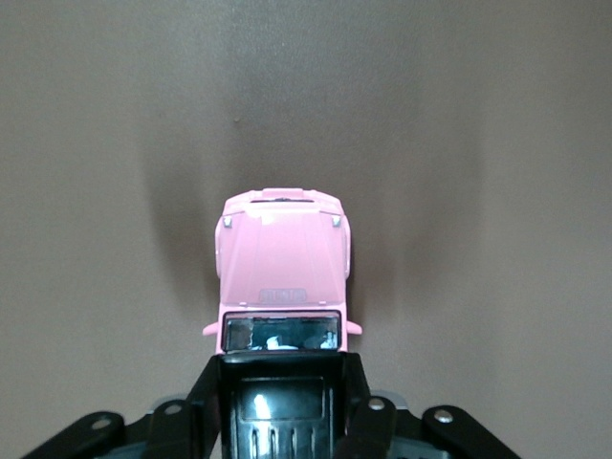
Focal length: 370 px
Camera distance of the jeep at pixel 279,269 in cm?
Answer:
Approx. 12.4 cm
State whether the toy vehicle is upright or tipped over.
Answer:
The toy vehicle is upright.
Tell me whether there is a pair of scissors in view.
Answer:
No, there are no scissors in view.
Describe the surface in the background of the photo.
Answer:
It is a plain, smooth grey surface with some soft shadows on it.
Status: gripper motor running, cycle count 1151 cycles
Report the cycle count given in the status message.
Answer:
1151 cycles
